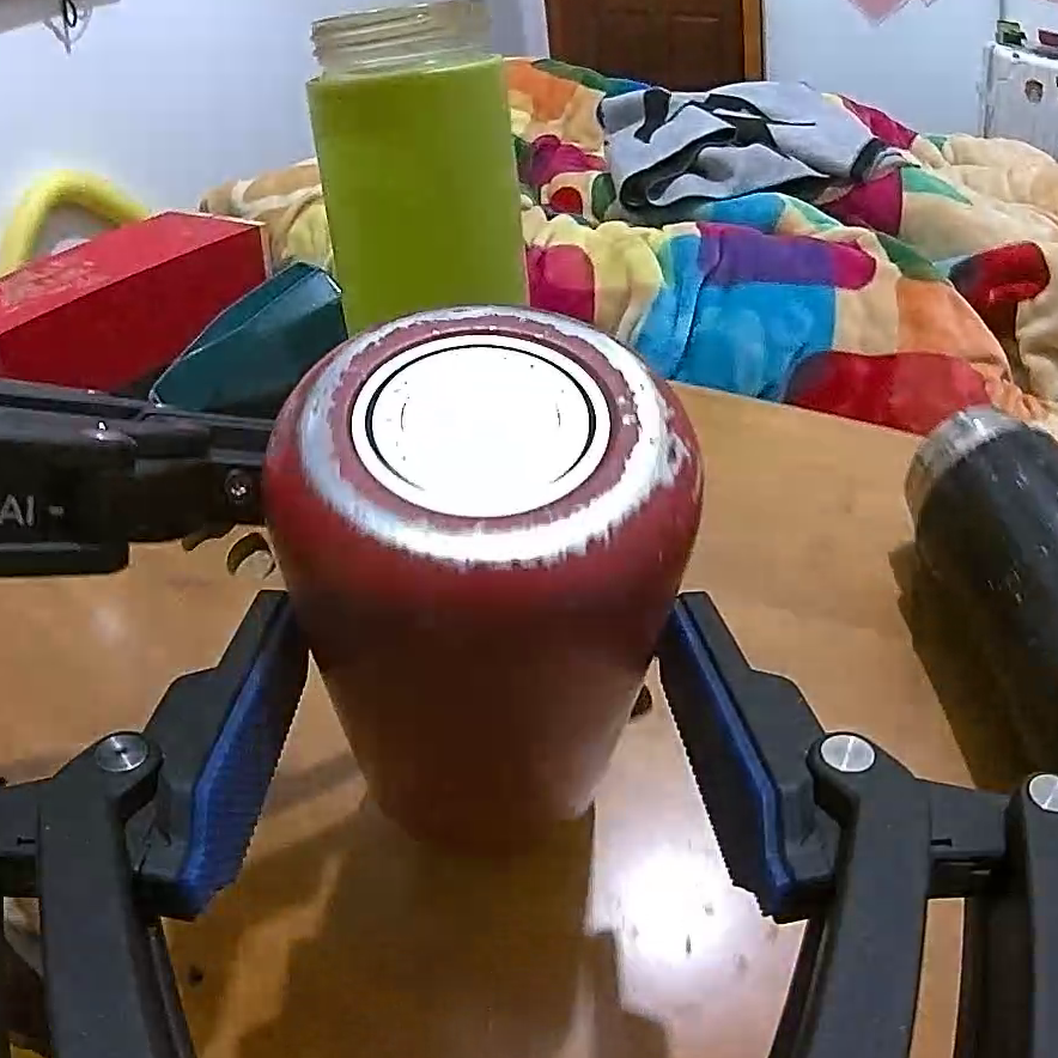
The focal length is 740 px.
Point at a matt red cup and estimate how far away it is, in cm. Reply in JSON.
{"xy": [481, 591], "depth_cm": 8.0}
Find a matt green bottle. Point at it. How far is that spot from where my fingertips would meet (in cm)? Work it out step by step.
Where the fingertips would meet: at (482, 632), depth ≈ 12.9 cm
Matt green bottle: at (421, 196), depth ≈ 20.4 cm
Forward = object depth − fingertip depth = 20.4 − 12.9 = 7.5 cm
Right of the fingertips ≈ -1.7 cm
Down from the fingertips ≈ -10.2 cm
Straight-line distance = √(forward² + right² + down²) = √(7.5² + (-1.7)² + (-10.2)²) = 12.8 cm
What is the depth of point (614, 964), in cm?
13.8
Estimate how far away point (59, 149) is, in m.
1.208
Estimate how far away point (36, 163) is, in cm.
117.4
